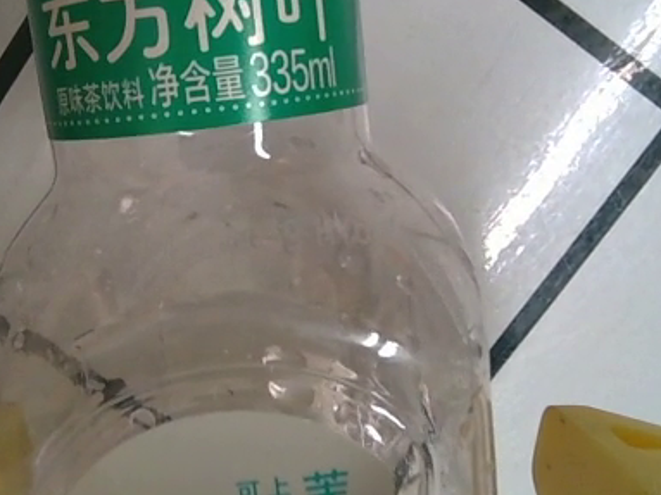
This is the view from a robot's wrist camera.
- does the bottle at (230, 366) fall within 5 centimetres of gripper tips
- Yes.
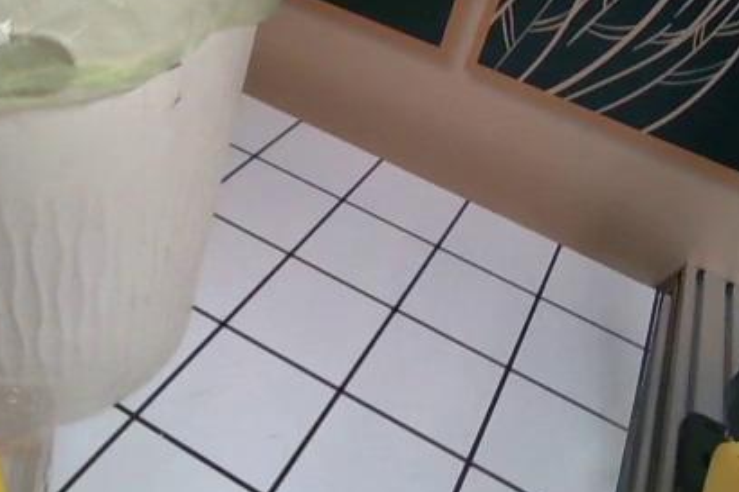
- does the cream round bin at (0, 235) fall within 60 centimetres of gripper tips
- Yes.
